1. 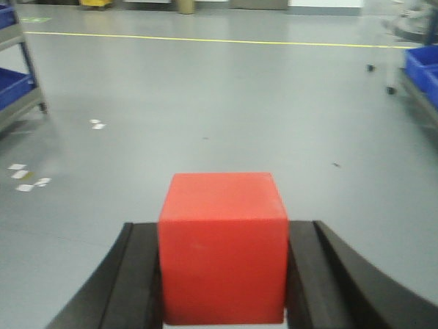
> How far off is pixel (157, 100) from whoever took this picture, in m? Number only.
2.41
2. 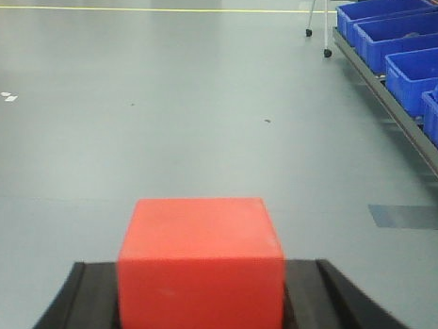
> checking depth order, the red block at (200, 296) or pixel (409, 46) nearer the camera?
red block at (200, 296)
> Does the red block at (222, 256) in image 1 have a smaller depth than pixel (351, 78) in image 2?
yes
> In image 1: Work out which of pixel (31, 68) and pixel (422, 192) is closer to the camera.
pixel (422, 192)
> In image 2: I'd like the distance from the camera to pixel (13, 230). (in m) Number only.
1.56
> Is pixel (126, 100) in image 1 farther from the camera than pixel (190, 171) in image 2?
yes
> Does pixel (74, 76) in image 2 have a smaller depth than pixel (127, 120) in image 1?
no
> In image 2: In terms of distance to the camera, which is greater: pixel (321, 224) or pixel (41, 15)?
pixel (41, 15)
